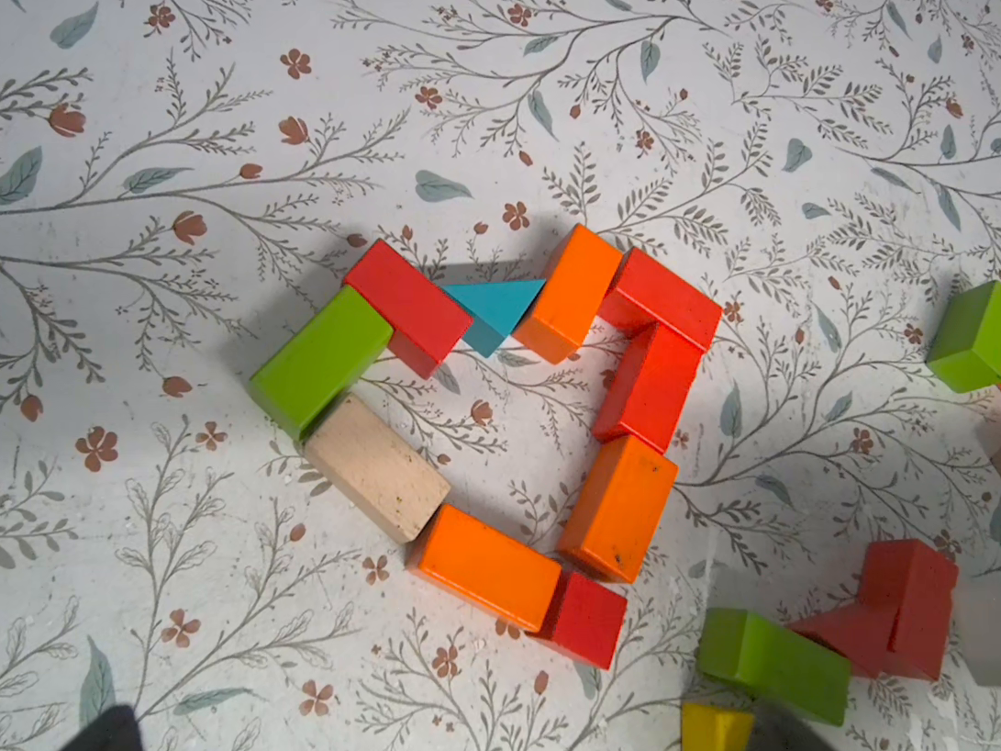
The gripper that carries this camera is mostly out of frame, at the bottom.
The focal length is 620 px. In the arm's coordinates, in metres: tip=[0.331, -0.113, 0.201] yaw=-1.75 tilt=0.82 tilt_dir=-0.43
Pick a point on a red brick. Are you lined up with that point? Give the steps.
Red brick: pixel (409, 307)
Going straight down, the gripper lands at: (330, 650)
Offset right in the image: about 0.026 m
Offset up in the image: about 0.139 m
Image right, in the arm's axes = (cos(yaw), sin(yaw)) = (cos(-1.75), sin(-1.75)) = (-0.178, -0.984)
Image up, in the arm's axes = (-sin(yaw), cos(yaw)) = (0.984, -0.178)
Move = offset right * image right + offset up * image up = 0.026 * (-0.178, -0.984) + 0.139 * (0.984, -0.178) = (0.132, -0.050) m
Target = tip + move = (0.331, -0.113) + (0.132, -0.050) = (0.463, -0.163) m
Length of the move = sqrt(0.132^2 + (-0.050)^2) = 0.141 m
Lined up (within 0.02 m)? 0.141 >= 0.02, so no
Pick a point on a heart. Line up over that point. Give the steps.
Heart: pixel (485, 563)
Going straight down, the gripper lands at: (330, 650)
Offset right in the image: about 0.061 m
Offset up in the image: about 0.032 m
Image right, in the arm's axes = (cos(yaw), sin(yaw)) = (cos(-1.75), sin(-1.75)) = (-0.178, -0.984)
Image up, in the arm's axes = (-sin(yaw), cos(yaw)) = (0.984, -0.178)
Move = offset right * image right + offset up * image up = 0.061 * (-0.178, -0.984) + 0.032 * (0.984, -0.178) = (0.021, -0.066) m
Target = tip + move = (0.331, -0.113) + (0.021, -0.066) = (0.352, -0.179) m
Length of the move = sqrt(0.021^2 + (-0.066)^2) = 0.069 m
Lined up already (within 0.02 m)? 0.069 >= 0.02, so no
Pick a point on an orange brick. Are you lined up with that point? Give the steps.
Orange brick: pixel (572, 292)
Going straight down, the gripper lands at: (330, 650)
Offset right in the image: about 0.108 m
Offset up in the image: about 0.156 m
Image right, in the arm's axes = (cos(yaw), sin(yaw)) = (cos(-1.75), sin(-1.75)) = (-0.178, -0.984)
Image up, in the arm's axes = (-sin(yaw), cos(yaw)) = (0.984, -0.178)
Move = offset right * image right + offset up * image up = 0.108 * (-0.178, -0.984) + 0.156 * (0.984, -0.178) = (0.134, -0.134) m
Target = tip + move = (0.331, -0.113) + (0.134, -0.134) = (0.465, -0.247) m
Length of the move = sqrt(0.134^2 + (-0.134)^2) = 0.190 m
Lined up (within 0.02 m)? 0.190 >= 0.02, so no
